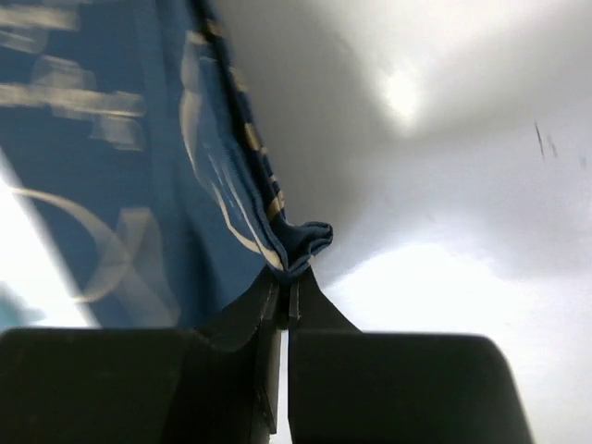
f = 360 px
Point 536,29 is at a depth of 0.133m.
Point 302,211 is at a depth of 0.206m.
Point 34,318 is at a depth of 0.418m.
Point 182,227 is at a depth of 0.223m.
